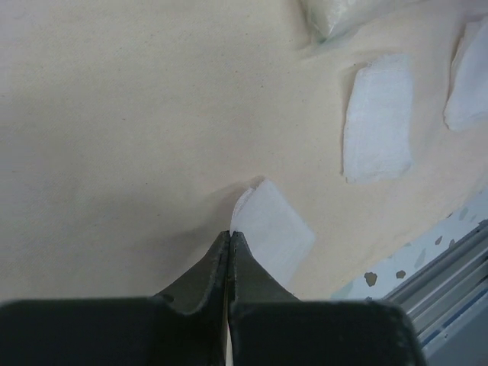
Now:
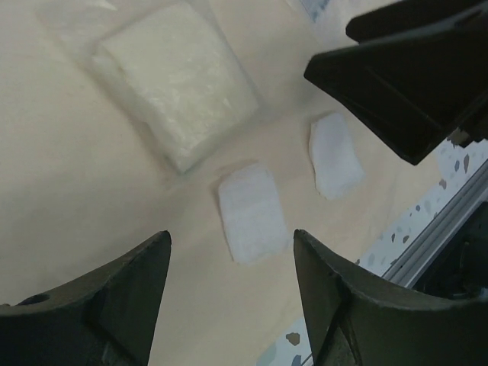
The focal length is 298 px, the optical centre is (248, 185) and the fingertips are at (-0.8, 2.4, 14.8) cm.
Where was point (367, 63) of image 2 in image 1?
out of view
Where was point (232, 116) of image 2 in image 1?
out of view
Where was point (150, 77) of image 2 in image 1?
out of view
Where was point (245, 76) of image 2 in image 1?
out of view
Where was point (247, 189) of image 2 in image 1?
[381, 88]
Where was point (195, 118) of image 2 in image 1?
out of view
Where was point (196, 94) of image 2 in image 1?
out of view
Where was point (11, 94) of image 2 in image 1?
out of view
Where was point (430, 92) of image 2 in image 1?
out of view
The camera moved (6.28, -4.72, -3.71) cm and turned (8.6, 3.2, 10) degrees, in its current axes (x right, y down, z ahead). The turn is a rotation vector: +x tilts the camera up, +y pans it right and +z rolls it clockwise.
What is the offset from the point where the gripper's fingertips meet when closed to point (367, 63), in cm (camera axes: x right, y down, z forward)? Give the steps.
Same point in image 1: out of view, so can't triangulate
Estimated depth ≈ 15.0 cm
Right of the camera = (x - centre x) × depth / focal length = (367 - 248) × 15.0 / 298 = 6.0 cm
Down from the camera = (y - centre y) × depth / focal length = (63 - 185) × 15.0 / 298 = -6.1 cm
From the fingertips = (right, down, depth) - fingertips = (6.0, -6.1, 15.0) - (-0.8, 2.4, 14.8) = (6.8, -8.5, 0.2) cm
Between the fingers? no
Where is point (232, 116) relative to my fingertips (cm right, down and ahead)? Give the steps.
Same point in image 1: out of view, so can't triangulate
Estimated depth ≈ 20.0 cm
Right of the camera = (x - centre x) × depth / focal length = (232 - 248) × 20.0 / 298 = -1.1 cm
Down from the camera = (y - centre y) × depth / focal length = (116 - 185) × 20.0 / 298 = -4.6 cm
From the fingertips = (right, down, depth) - fingertips = (-1.1, -4.6, 20.0) - (-0.8, 2.4, 14.8) = (-0.3, -7.0, 5.2) cm
Between the fingers? no
